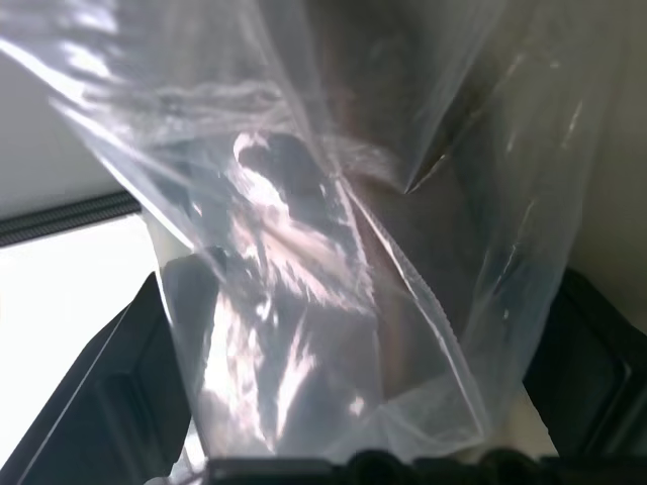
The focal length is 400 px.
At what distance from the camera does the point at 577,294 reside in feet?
0.245

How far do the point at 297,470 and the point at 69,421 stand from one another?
35 millimetres

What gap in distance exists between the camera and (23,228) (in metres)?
0.510

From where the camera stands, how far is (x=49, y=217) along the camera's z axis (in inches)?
20.04

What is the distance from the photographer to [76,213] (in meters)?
0.517

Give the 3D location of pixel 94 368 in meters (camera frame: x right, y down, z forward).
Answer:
(-0.037, 0.020, 0.064)

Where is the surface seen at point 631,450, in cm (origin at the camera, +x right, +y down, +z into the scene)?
(5.7, 3.8, 7.2)

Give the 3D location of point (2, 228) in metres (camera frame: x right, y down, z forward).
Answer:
(-0.408, -0.019, 0.499)

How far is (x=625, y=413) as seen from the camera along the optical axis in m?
0.079

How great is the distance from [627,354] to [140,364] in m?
0.084

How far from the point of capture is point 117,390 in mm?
66

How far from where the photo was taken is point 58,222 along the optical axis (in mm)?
520

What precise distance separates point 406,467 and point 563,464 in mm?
26

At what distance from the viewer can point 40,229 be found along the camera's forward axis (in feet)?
1.711

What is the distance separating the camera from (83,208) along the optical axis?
51.5 cm

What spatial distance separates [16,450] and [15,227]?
1.846 feet
